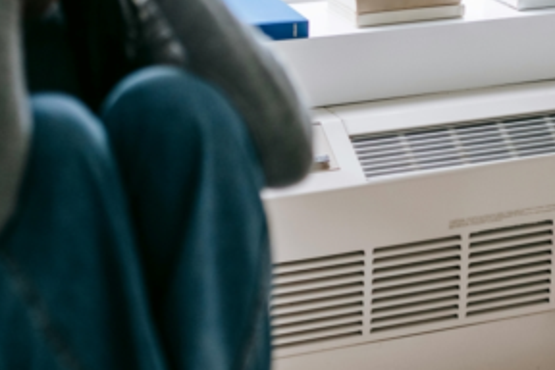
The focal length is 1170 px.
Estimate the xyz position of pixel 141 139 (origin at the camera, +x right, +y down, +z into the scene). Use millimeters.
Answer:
(-90, -30, 783)

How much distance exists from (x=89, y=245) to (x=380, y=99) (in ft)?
4.40

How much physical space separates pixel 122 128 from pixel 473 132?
4.20 feet

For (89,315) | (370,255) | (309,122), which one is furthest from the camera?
(370,255)

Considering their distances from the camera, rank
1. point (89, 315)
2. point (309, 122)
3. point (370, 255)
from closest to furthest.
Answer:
point (89, 315), point (309, 122), point (370, 255)

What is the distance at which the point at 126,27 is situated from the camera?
886mm

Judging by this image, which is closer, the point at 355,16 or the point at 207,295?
the point at 207,295

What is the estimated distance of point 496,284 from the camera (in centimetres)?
202

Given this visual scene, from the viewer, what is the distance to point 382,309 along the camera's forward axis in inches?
77.3

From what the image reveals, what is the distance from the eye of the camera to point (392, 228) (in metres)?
1.91

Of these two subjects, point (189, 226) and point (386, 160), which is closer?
point (189, 226)

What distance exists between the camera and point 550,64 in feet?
6.95

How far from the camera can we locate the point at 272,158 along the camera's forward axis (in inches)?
34.1

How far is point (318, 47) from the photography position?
76.7 inches

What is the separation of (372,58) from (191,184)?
1252mm

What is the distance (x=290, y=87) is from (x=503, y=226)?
1.17 metres

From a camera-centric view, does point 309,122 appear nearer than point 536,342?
Yes

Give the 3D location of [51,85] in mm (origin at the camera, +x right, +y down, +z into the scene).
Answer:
(-161, -71, 846)

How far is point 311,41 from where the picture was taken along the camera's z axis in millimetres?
1935

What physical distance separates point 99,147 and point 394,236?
1208 millimetres

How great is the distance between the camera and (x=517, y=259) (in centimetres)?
202

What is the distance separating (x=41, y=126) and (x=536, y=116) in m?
1.42

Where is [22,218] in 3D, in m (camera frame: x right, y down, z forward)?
(-0.16, 0.02, 0.75)
